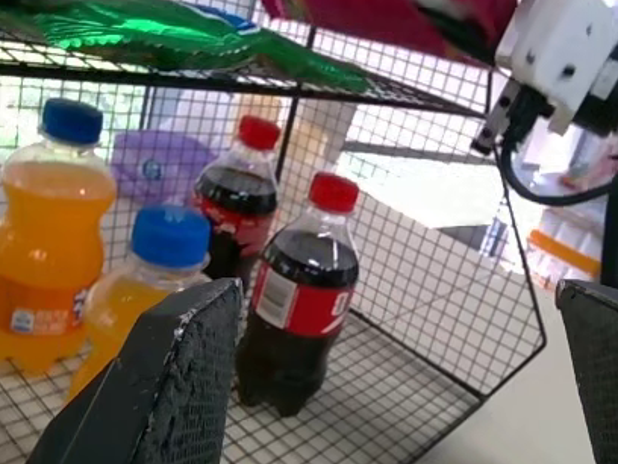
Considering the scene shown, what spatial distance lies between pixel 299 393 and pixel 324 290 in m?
0.077

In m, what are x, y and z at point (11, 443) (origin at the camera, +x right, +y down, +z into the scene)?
(-0.154, 0.110, 0.312)

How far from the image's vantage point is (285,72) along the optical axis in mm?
234

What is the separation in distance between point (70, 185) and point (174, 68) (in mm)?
151

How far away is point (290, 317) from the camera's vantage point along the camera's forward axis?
35.5cm

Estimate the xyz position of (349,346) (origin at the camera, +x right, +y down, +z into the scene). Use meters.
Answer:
(0.034, 0.095, 0.490)

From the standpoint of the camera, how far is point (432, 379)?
0.473 meters

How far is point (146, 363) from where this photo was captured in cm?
7.0

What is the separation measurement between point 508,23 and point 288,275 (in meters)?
0.183

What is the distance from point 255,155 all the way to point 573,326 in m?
0.339

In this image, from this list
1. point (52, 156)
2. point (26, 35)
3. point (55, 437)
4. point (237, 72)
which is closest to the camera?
point (55, 437)

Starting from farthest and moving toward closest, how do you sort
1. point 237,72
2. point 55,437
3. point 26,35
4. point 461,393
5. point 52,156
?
point 461,393 → point 52,156 → point 237,72 → point 26,35 → point 55,437

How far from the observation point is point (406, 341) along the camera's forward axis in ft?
1.694

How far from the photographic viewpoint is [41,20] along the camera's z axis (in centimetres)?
15.6

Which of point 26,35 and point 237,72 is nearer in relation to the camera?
point 26,35

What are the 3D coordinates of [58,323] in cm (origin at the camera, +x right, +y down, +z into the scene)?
(-14.1, 5.2, 34.3)

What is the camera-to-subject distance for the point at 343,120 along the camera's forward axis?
0.806 metres

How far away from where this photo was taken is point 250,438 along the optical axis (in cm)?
36.6

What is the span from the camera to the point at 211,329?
8.7cm

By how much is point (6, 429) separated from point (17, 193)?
125mm

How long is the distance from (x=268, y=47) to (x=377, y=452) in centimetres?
27.2

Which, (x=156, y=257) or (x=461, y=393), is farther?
(x=461, y=393)

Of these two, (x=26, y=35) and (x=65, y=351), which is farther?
(x=65, y=351)
